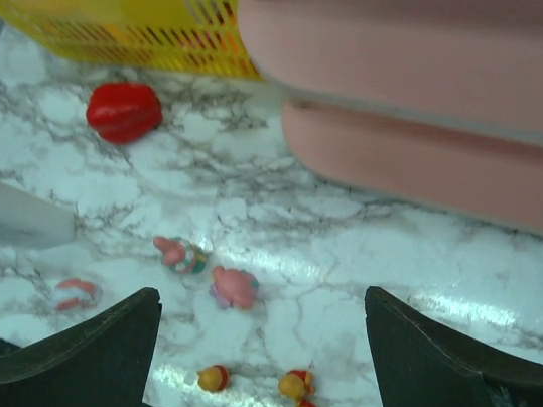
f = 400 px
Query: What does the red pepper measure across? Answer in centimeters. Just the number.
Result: 9.6
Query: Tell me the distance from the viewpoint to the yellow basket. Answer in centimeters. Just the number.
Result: 46.4
